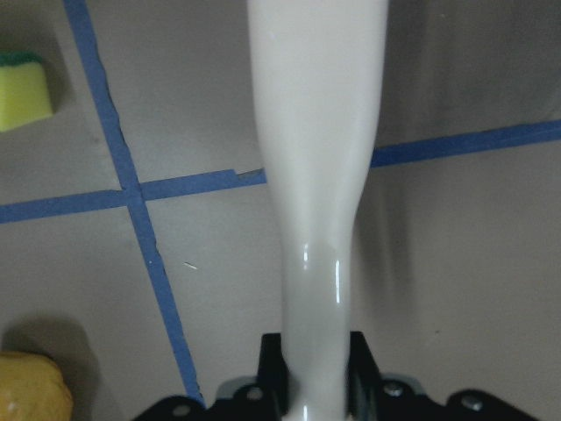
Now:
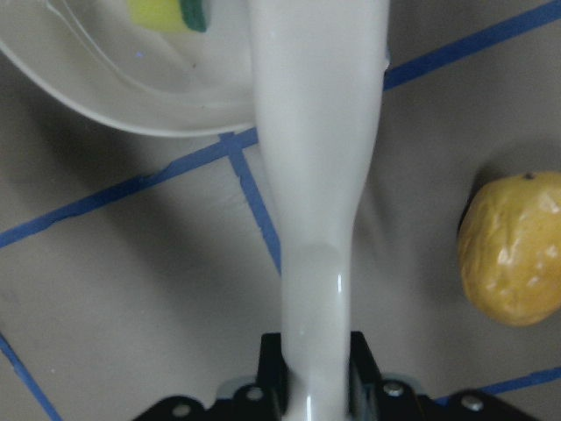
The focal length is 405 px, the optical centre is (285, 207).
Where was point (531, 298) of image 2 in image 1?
out of view
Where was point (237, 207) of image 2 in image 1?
out of view
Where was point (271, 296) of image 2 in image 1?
out of view
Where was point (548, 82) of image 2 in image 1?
[57, 270]
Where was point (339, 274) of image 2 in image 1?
moved
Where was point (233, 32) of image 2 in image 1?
out of view
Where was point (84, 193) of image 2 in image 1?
out of view
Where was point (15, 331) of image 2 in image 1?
out of view
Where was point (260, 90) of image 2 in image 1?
moved
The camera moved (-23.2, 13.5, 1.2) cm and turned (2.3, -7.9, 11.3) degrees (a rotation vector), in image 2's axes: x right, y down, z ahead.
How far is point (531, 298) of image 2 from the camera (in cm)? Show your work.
Same point in image 1: out of view, so can't triangulate
Depth by eye ~ 21.6 cm
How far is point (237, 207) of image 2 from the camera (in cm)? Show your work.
Same point in image 1: out of view, so can't triangulate
Depth by eye ~ 26.4 cm
